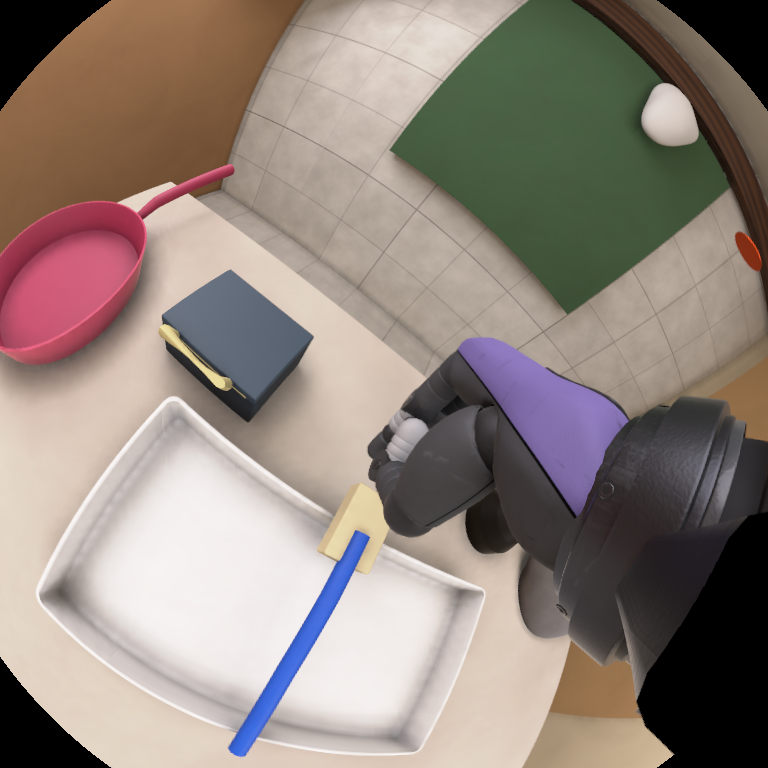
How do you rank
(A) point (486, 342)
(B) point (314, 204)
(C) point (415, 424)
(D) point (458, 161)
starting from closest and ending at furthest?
(A) point (486, 342), (C) point (415, 424), (D) point (458, 161), (B) point (314, 204)

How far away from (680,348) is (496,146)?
1.43 m

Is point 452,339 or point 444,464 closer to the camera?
point 444,464

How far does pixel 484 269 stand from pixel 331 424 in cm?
123.4

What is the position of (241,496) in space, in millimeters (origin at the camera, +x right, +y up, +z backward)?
(-134, -106, -230)

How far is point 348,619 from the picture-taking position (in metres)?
0.22

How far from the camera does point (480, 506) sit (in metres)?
0.35

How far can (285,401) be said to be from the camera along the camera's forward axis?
30.6 cm

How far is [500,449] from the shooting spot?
6.8 cm

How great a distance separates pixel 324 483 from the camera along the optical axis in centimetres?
28.7

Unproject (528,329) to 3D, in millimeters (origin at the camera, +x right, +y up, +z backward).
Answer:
(769, 290, -1359)

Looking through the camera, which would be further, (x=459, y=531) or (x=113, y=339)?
(x=459, y=531)

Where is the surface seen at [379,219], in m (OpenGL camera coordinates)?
(-0.023, 0.829, -1.267)

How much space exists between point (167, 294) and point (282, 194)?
1472 mm

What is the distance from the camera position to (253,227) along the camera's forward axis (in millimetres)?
1391

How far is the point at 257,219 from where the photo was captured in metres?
1.44

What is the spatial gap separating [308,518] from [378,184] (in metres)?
1.41

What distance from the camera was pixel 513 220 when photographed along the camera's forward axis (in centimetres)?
97.7

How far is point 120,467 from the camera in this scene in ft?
0.50

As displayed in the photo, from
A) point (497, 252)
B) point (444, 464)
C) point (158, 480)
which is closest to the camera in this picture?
point (444, 464)

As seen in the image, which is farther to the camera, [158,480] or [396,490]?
[158,480]

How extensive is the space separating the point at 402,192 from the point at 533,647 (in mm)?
1620

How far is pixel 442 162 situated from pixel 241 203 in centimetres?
130.8
